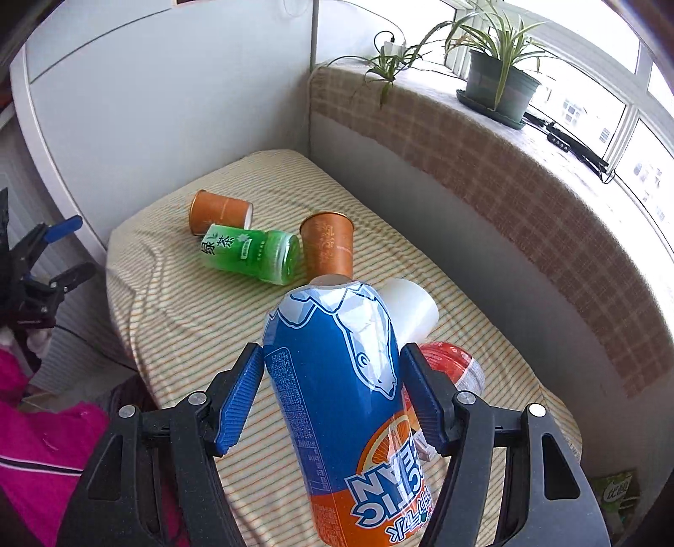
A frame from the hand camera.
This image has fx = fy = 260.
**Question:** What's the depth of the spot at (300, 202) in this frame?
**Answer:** Approximately 0.42 meters.

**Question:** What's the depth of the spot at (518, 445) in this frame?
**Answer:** Approximately 0.06 meters.

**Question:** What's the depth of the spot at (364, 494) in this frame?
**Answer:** Approximately 0.07 meters.

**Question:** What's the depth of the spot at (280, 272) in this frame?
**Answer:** Approximately 0.29 meters.

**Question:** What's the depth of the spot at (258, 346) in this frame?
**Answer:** Approximately 0.11 meters.

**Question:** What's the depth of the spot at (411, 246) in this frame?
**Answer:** Approximately 0.38 meters.

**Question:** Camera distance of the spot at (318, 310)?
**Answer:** I'd estimate 0.10 meters.

